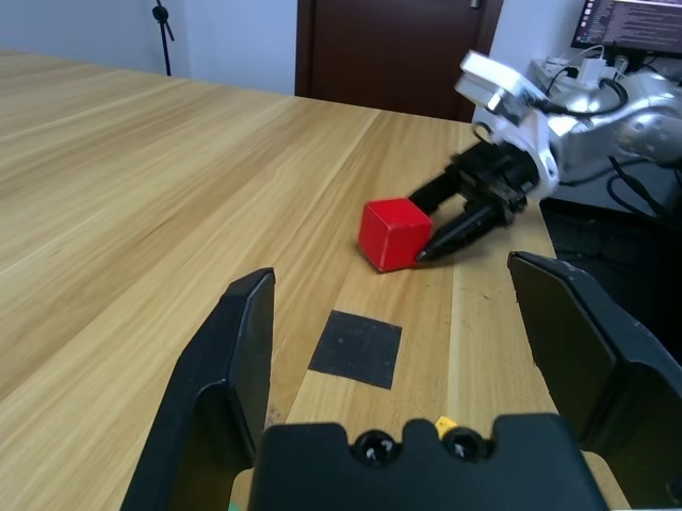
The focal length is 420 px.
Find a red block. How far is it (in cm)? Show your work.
Pixel: (396, 228)
Opposite edges: (359, 234), (429, 234)
Apparent size = 429 - 359 = 70 px
Actual size ≈ 5.6 cm
Distance from the camera = focal length * actual size / apparent size = 420 * 5.6 / 70 = 33.6 cm
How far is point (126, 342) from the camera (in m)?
0.244
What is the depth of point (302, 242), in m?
0.357
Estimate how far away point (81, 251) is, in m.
0.307
